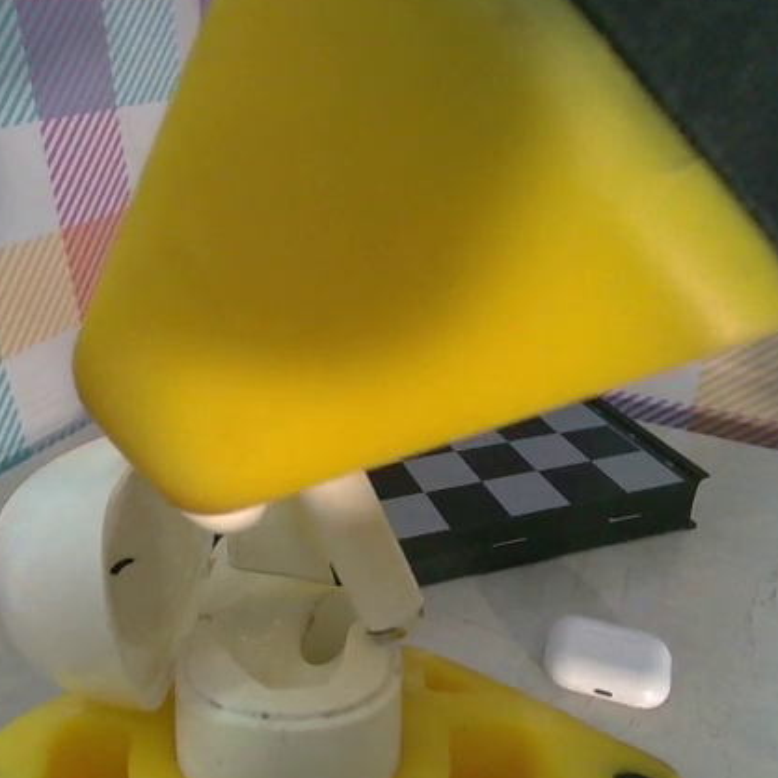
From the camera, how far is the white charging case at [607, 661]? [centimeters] 36.4 cm
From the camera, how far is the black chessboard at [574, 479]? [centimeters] 47.1 cm
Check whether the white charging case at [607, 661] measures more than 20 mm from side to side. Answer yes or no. yes
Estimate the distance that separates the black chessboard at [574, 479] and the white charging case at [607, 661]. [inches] 5.4 in
